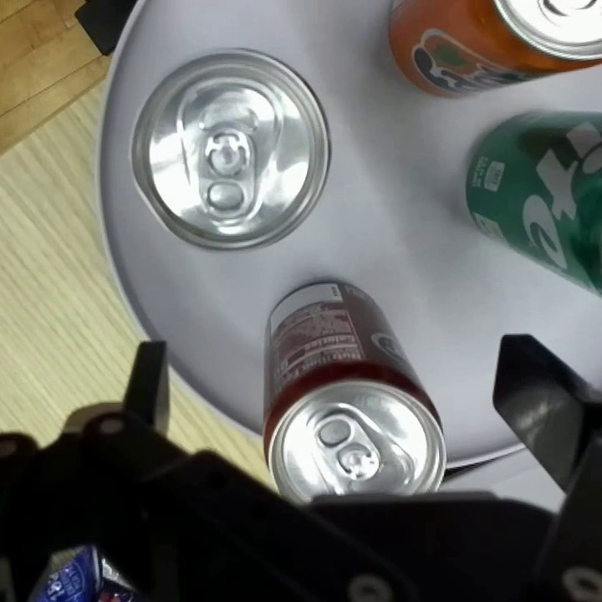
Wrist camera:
The estimated width of the silver can at pixel (232, 147) is 0.053 m.
From the silver can at pixel (232, 147) to the orange can at pixel (470, 44) it is 0.076 m.
Between the round grey plate and the orange can at pixel (470, 44), the more distant from the lens is the round grey plate.
